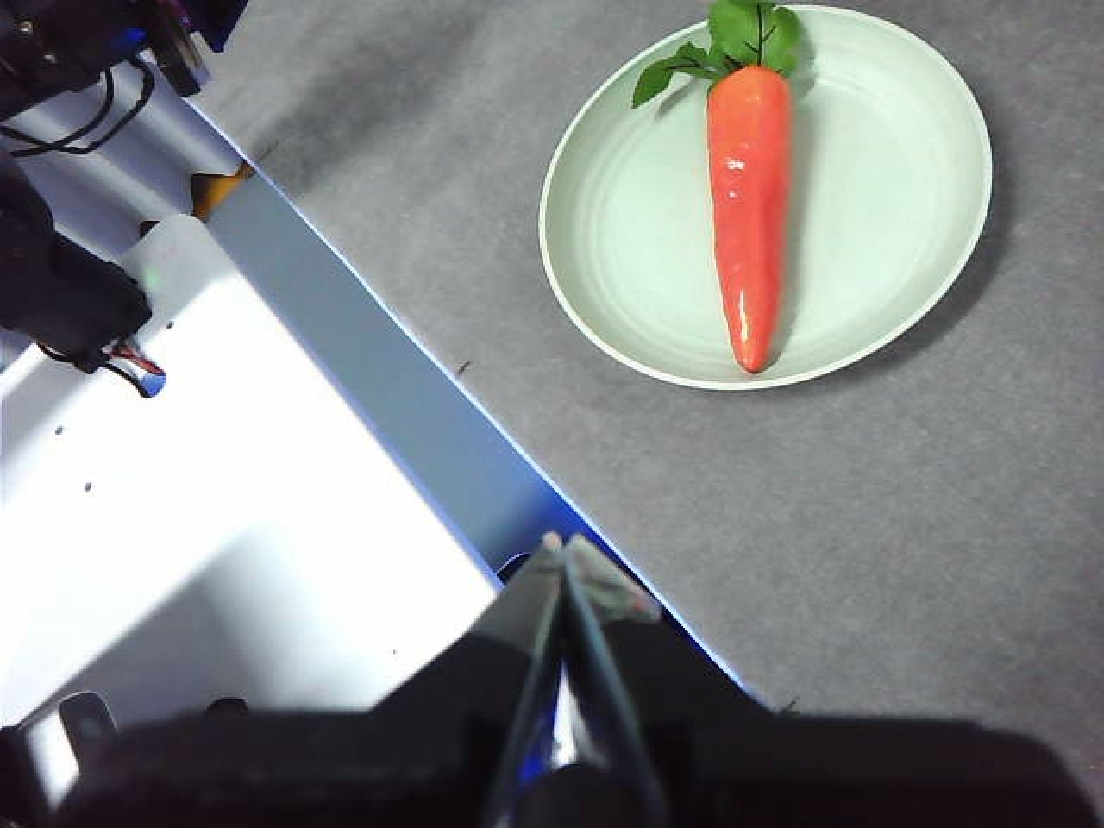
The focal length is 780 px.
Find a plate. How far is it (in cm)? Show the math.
Position in the image: (890, 185)
Opposite edges: (540, 242), (991, 157)
Apparent size = √((991 - 540)² + (242 - 157)²) = 459 px
True size ≈ 19.8 cm
Distance from the camera = focal length · true size / apparent size = 780 · 19.8 / 459 = 33.6 cm
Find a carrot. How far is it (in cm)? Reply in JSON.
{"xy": [749, 56], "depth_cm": 36.3}
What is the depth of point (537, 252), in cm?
40.6
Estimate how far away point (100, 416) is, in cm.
46.7
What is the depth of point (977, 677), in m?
0.284
